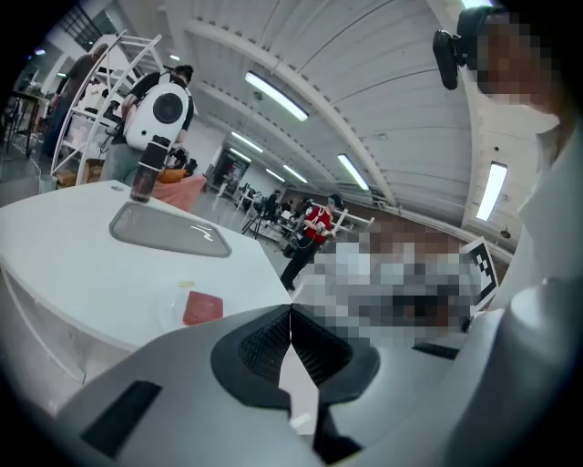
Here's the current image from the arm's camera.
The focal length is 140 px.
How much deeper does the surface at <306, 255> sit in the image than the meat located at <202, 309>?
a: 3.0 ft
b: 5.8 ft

b

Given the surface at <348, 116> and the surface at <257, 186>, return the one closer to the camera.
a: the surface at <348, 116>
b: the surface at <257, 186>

a

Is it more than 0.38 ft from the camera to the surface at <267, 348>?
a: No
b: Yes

a

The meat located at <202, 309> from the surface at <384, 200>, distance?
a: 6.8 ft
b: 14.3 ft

b

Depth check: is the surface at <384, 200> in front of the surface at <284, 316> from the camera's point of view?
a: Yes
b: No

b

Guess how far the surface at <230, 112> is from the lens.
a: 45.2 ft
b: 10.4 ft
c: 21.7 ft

b

